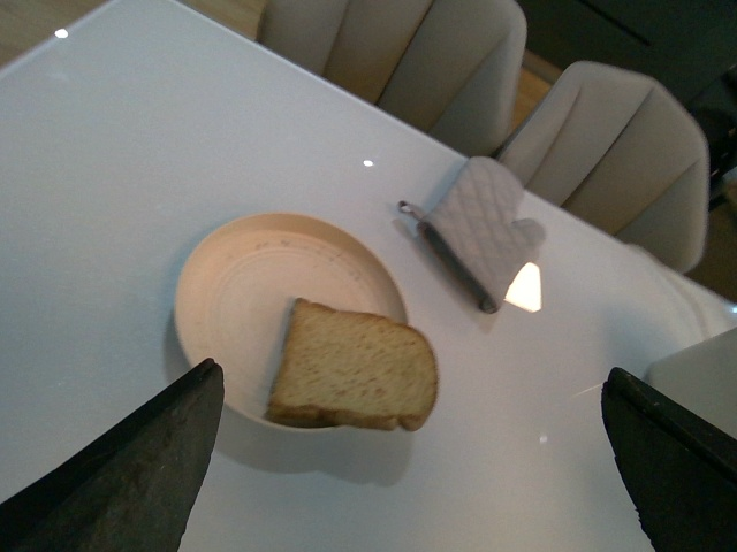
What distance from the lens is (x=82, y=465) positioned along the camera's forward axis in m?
0.068

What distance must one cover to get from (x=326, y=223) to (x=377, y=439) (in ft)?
0.720

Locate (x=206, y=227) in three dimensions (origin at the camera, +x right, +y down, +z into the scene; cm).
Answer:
(-16.0, -5.5, 45.6)

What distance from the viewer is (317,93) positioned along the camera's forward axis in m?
0.677

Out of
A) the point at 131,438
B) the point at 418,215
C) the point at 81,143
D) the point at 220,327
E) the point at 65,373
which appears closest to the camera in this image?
the point at 131,438

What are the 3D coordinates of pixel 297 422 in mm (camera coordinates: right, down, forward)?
(-55, 110, 360)

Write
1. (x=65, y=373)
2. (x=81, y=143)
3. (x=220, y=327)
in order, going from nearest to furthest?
(x=65, y=373), (x=220, y=327), (x=81, y=143)

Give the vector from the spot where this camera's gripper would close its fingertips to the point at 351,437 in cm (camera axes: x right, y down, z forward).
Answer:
(-2.3, 11.1, 29.0)

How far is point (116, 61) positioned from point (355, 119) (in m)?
0.312

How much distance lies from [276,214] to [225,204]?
65mm

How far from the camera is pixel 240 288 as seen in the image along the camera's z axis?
42.9 centimetres

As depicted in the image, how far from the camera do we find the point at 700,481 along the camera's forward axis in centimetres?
7.4

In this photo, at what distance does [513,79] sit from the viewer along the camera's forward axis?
2.528ft

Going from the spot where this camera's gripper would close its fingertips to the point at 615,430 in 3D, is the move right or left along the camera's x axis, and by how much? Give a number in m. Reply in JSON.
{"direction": "right", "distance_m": 0.043}

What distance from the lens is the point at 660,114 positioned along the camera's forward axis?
2.720ft

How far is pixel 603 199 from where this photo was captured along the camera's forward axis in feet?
2.986

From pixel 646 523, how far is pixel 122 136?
542mm

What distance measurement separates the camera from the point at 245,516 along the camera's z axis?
13.00 inches

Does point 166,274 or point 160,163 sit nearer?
point 166,274

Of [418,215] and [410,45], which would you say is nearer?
[418,215]

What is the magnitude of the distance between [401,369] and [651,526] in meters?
0.315

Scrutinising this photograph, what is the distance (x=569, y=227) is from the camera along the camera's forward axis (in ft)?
2.462

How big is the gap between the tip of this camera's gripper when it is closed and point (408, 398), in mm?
288

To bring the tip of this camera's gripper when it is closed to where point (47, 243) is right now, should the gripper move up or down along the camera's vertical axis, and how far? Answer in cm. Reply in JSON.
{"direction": "up", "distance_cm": 5.5}

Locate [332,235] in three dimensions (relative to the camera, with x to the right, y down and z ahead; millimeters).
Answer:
(-37, -50, 484)

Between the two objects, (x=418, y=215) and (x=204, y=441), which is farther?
(x=418, y=215)

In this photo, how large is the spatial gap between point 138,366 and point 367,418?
7.26 inches
